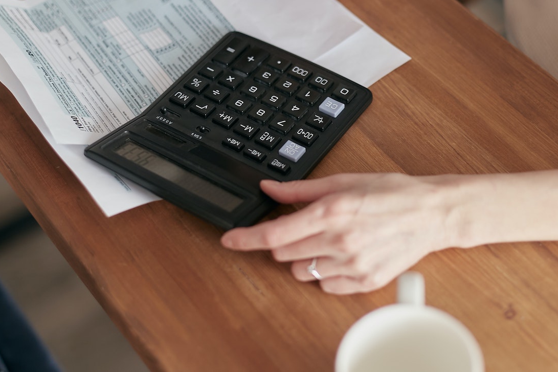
[request] Give the 3D distance separating the white paper sheet at (73, 154) and the black calculator at (235, 130). (in cm)
[reply] 15.9
[request] For the log: distance between point (536, 274) and the calculator display screen at (178, 175) in cm?
[reply] 34.4
[request] How far away from the viewer does the white paper sheet at (73, 154) sit in cm?
[reply] 83.7
[request] I'd like the distance from the camera to the black calculator at (235, 130). (in cm)
[reply] 85.0
